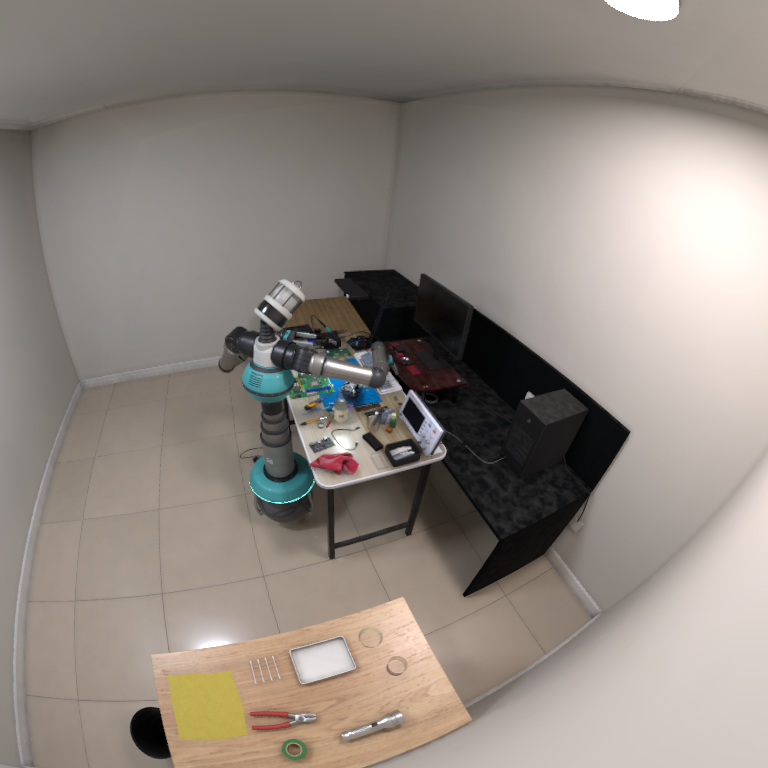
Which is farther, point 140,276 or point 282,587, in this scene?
point 140,276

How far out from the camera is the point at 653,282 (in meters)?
1.138

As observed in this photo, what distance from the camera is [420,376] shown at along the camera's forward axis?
1.977 metres

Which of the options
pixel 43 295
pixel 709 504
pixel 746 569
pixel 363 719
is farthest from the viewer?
pixel 43 295

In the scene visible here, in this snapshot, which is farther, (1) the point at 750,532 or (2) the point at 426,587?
(2) the point at 426,587

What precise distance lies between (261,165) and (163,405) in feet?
7.165

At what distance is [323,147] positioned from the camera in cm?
255.6

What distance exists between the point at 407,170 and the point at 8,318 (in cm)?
334.0

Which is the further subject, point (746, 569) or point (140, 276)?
point (140, 276)

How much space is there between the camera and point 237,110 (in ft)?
6.864

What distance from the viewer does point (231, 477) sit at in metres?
2.230

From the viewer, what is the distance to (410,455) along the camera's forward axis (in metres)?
1.525

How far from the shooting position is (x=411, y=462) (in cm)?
151.3

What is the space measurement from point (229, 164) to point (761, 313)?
11.019ft

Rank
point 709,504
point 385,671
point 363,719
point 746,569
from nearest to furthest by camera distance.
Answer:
point 746,569
point 363,719
point 385,671
point 709,504

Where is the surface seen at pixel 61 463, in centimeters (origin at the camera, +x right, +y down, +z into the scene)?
(-253.3, 62.4, 198.3)

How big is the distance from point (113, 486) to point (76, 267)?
186.7cm

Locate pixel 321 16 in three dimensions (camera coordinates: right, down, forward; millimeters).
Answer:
(-230, -1355, 819)

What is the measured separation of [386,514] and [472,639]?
932 millimetres

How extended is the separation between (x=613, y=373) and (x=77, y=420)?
12.822 ft

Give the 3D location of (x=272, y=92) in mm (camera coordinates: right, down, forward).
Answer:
(-884, -2311, 2108)

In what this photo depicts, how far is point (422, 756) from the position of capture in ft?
1.513

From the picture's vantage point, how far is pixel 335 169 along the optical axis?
2713 mm
